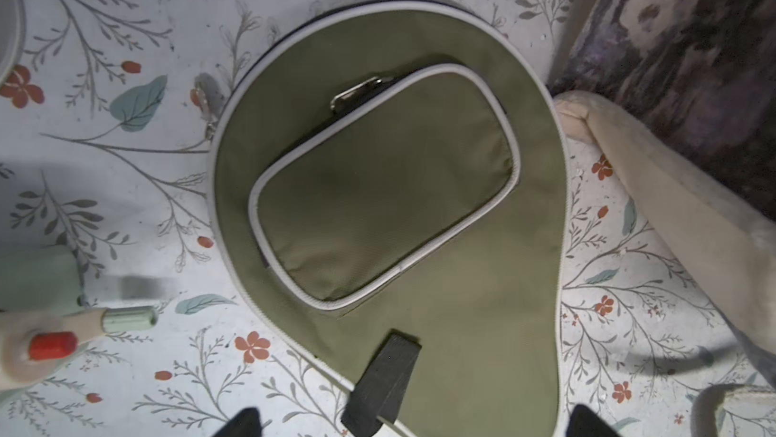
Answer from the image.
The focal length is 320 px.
Q1. Would you say the olive cover at pixel <473, 353> is less than 300 mm from the gripper's fingertips? (yes/no)
A1. Yes.

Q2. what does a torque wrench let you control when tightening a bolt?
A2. How much torque is applied

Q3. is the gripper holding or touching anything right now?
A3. I can't see it holding anything; only blurry dark tips show at the bottom edge.

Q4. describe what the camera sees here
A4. An olive green paddle-shaped case with pale piping and a zippered pocket lies on a floral-patterned surface, with a pale object with a red button on the left and beige and dark fabric items on the right.

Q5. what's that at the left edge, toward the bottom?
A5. It's a pale plastic object with a red button and a light green tip, possibly a spray bottle or nozzle.

